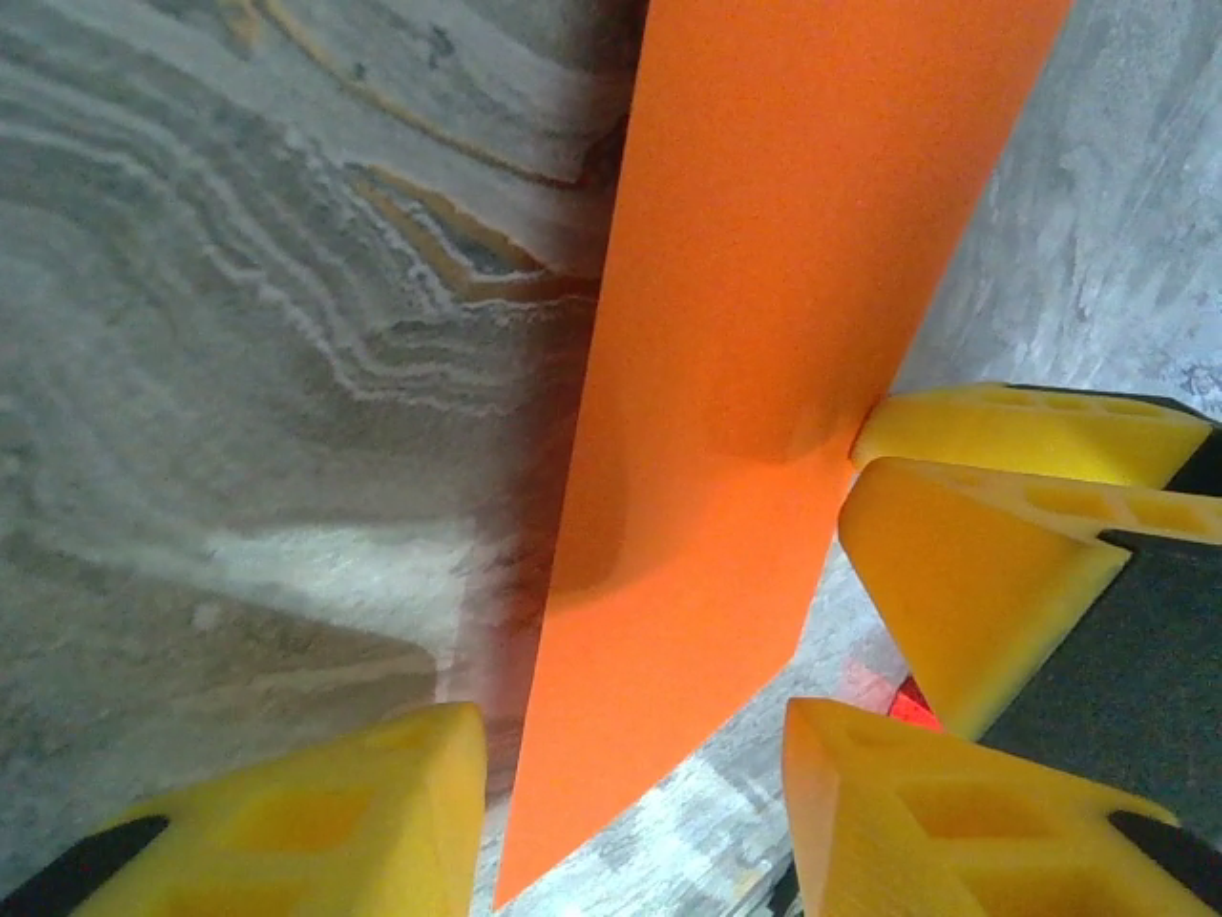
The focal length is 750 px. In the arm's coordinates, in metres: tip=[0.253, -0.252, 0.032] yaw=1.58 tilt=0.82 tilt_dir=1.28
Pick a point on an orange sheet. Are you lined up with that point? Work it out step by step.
Orange sheet: pixel (816, 142)
Going straight down, the gripper lands at: (539, 660)
Gap right in the image ≈ 0.049 m
Gap up in the image ≈ 0.059 m
Image right, in the arm's axes = (cos(yaw), sin(yaw)) = (cos(1.58), sin(1.58)) = (-0.009, 1.000)
Image up, in the arm's axes = (-sin(yaw), cos(yaw)) = (-1.000, -0.009)
Move = gap right × image right + gap up × image up = 0.049 × (-0.009, 1.000) + 0.059 × (-1.000, -0.009) = (-0.059, 0.048) m
Target = tip + move = (0.253, -0.252) + (-0.059, 0.048) = (0.194, -0.204) m
Length of the move = √((-0.059)² + 0.048²) = 0.076 m
Lined up (within 0.02 m)? 0.076 ≥ 0.02, so no
